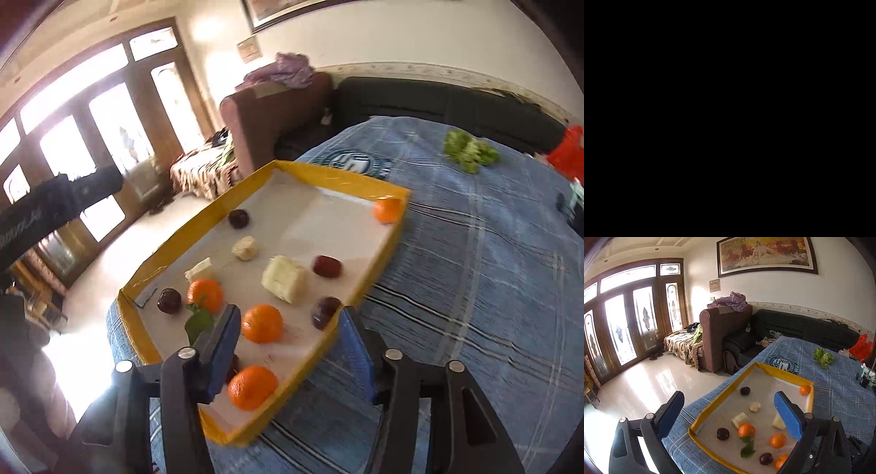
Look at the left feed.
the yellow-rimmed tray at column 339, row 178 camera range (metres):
0.30
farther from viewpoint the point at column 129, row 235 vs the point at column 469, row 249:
point at column 129, row 235
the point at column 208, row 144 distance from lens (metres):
2.39
